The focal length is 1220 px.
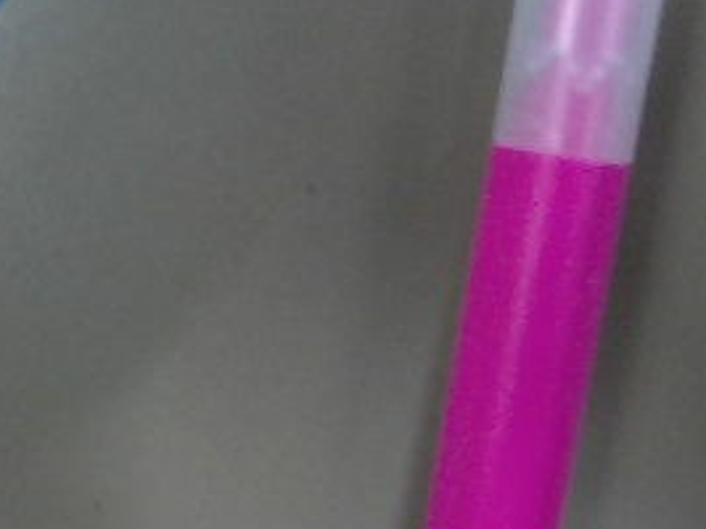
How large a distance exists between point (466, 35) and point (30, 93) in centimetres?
5.1

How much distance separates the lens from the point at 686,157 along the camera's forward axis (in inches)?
5.45

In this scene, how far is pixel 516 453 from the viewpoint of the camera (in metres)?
0.135

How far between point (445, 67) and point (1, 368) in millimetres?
65

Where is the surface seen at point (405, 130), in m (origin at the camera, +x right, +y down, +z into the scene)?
(0.006, -0.015, 0.141)

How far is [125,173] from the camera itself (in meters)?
0.145

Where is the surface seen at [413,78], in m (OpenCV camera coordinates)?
(0.007, -0.021, 0.141)

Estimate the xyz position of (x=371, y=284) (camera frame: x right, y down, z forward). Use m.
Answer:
(0.002, 0.002, 0.144)

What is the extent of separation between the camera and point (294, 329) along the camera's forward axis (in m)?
0.146

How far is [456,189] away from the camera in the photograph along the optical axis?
142mm

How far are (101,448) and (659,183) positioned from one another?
7.4cm

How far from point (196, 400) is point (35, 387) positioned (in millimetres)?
20

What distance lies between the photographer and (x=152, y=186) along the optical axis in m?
0.145

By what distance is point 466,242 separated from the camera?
0.142m

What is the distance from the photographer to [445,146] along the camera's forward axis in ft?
0.464

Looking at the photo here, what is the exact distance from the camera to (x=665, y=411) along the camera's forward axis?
142mm

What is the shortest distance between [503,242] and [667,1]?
3.2 centimetres
